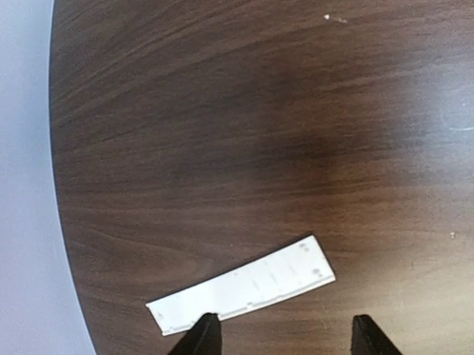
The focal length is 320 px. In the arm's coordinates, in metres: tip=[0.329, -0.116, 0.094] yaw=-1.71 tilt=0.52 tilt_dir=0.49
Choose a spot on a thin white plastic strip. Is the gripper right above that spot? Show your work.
Thin white plastic strip: pixel (298, 268)
Going straight down, the gripper lands at: (334, 255)
Offset right in the picture ~ -0.021 m
Offset up in the picture ~ -0.009 m
Picture right, in the arm's axes = (cos(yaw), sin(yaw)) = (cos(-1.71), sin(-1.71)) = (-0.139, -0.990)
Picture up, in the arm's axes = (-sin(yaw), cos(yaw)) = (0.990, -0.139)
Move = offset right * picture right + offset up * picture up = -0.021 * (-0.139, -0.990) + (-0.009) * (0.990, -0.139) = (-0.006, 0.022) m
Goal = tip + move = (0.329, -0.116) + (-0.006, 0.022) = (0.323, -0.094) m
Length of the move = sqrt((-0.006)**2 + 0.022**2) = 0.023 m
Lined up (within 0.02 m)? 0.023 >= 0.02, so no
